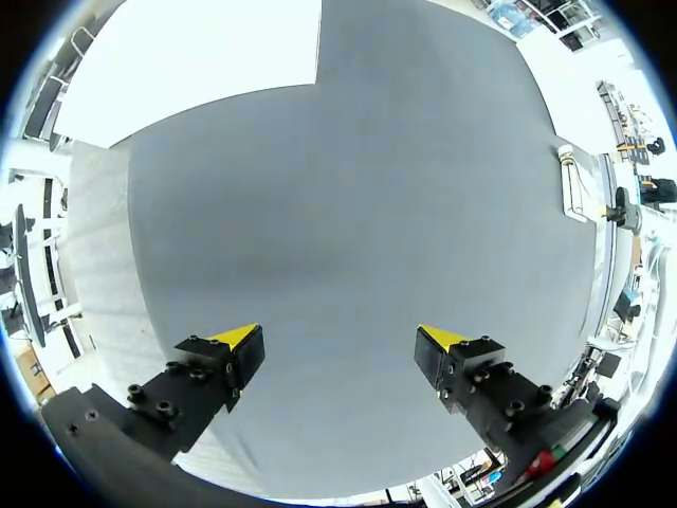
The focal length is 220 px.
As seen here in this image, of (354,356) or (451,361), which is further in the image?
(354,356)

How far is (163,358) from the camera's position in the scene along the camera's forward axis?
0.839ft

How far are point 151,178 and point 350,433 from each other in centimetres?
53.1

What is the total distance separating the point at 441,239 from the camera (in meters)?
0.282

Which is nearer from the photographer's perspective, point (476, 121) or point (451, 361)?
point (451, 361)

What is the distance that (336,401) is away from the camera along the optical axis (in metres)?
0.296

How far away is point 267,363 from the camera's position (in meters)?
0.275

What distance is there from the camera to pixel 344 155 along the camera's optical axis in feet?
0.835

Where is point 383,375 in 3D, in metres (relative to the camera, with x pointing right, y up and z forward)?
(0.068, -0.186, 0.298)

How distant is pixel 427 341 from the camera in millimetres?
93

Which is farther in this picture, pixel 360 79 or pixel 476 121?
pixel 476 121

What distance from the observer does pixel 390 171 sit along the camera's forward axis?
26.4 cm

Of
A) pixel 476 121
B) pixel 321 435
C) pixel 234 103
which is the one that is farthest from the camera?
pixel 321 435

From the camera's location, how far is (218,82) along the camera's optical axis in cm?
17.7

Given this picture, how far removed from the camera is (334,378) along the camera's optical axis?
0.289 m

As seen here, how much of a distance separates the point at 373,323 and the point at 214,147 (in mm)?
312

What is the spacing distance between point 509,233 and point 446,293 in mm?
162

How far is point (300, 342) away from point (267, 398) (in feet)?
0.410

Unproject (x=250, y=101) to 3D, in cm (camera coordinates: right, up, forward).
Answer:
(-11.6, 19.9, 22.9)

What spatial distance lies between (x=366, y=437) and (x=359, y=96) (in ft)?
1.859

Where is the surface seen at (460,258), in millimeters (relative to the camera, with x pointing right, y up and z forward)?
(177, -9, 290)

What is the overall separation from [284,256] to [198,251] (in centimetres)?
11.5

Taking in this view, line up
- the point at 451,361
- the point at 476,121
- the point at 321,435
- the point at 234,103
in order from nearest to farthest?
the point at 451,361, the point at 234,103, the point at 476,121, the point at 321,435
